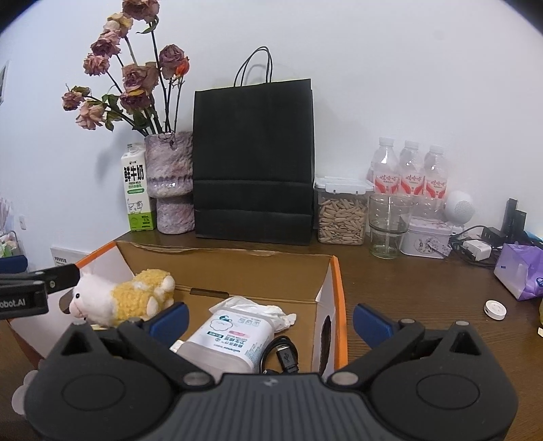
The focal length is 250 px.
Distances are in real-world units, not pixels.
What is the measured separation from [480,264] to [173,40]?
37.07 inches

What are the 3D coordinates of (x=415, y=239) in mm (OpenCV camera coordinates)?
(281, -11, 439)

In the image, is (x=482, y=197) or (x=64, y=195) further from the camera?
(x=64, y=195)

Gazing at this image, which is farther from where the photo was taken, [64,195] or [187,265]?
[64,195]

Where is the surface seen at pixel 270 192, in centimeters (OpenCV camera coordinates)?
(-0.2, -10.2, 48.8)

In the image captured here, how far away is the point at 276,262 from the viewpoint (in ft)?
1.007

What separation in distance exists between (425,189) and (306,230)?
0.286 m

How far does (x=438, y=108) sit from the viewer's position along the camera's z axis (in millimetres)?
434

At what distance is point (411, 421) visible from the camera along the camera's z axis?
0.120 feet

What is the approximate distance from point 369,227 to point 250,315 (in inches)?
14.34

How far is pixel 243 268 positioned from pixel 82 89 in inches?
24.46

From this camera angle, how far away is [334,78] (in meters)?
0.472

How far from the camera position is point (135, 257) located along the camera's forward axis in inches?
13.76

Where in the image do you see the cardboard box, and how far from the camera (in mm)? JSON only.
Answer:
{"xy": [334, 292], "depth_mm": 228}

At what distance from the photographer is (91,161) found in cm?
69.0

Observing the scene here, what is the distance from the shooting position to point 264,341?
0.210 meters

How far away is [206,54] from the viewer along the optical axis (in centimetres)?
49.7

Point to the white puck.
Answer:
(494, 309)

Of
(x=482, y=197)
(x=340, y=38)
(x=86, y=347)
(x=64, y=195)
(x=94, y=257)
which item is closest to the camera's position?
(x=86, y=347)
